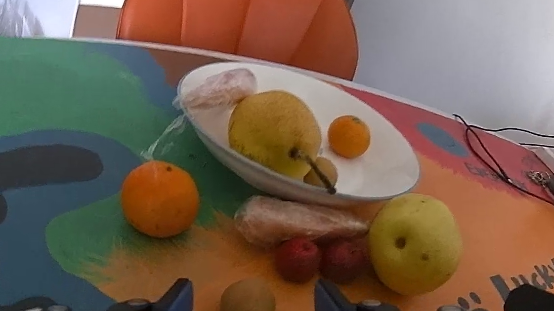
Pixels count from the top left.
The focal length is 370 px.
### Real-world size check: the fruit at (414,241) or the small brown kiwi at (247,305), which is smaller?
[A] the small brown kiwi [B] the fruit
[A] the small brown kiwi

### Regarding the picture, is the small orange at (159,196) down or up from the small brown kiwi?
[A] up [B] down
[A] up

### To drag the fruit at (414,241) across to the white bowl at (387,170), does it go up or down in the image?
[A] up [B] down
[A] up

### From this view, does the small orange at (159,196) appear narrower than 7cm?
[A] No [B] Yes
[B] Yes

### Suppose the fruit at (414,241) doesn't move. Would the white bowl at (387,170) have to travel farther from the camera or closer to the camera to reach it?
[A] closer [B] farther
[A] closer

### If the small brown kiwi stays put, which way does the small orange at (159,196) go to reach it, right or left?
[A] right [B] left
[A] right

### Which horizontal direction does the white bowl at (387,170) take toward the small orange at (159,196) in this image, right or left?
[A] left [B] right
[A] left

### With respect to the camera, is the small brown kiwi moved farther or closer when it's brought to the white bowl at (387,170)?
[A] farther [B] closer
[A] farther

